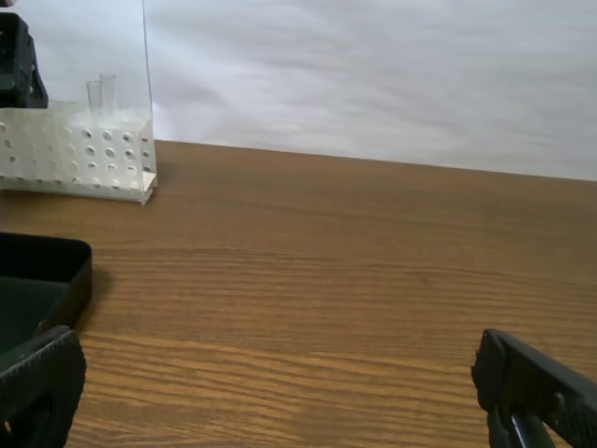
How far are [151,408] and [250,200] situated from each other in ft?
0.927

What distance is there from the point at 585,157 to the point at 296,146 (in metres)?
0.446

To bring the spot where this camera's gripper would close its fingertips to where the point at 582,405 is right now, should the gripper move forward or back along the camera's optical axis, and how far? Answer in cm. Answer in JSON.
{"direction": "back", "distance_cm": 2.9}

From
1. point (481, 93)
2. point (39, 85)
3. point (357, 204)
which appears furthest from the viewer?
point (481, 93)

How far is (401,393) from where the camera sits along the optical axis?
0.291 metres

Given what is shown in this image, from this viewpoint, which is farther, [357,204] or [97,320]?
[357,204]

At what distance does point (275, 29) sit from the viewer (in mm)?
542

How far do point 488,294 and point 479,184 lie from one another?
0.857ft

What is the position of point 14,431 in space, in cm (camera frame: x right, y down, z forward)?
(-5.6, 4.0, 7.6)

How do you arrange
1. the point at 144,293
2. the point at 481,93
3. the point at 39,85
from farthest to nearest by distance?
1. the point at 481,93
2. the point at 39,85
3. the point at 144,293

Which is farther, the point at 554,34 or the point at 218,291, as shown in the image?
the point at 554,34

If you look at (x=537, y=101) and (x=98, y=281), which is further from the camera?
(x=537, y=101)

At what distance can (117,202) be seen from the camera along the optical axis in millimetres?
457

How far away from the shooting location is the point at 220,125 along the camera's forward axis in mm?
611

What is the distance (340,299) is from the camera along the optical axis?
0.368 m

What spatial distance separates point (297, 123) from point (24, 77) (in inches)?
14.36

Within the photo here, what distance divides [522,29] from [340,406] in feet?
1.758

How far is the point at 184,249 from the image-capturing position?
1.311ft

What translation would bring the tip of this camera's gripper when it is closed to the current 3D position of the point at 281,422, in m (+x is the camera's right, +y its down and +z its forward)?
(-0.006, 0.097, 0.162)

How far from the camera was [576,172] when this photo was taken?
66.1 centimetres

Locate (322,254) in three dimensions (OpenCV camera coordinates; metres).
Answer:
(0.024, 0.031, 0.421)

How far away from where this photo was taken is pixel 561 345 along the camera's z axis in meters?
0.352

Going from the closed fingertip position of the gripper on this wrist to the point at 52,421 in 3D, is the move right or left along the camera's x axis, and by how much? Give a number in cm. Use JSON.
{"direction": "left", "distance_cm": 4.9}

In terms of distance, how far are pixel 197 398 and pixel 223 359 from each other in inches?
1.43

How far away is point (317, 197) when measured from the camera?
20.59 inches

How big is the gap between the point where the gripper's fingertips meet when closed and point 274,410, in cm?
19.2

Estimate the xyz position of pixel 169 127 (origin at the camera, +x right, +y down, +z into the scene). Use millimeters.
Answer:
(-196, -146, 610)
